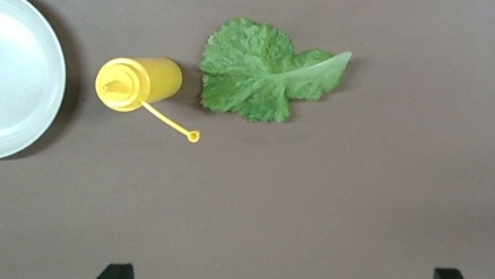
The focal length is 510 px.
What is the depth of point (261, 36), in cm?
57.1
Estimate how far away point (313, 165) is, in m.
0.606
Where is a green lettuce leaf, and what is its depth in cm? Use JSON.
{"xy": [253, 69], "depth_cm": 57.0}
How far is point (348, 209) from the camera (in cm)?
61.3
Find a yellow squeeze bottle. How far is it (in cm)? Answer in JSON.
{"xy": [129, 84], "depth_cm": 43.6}
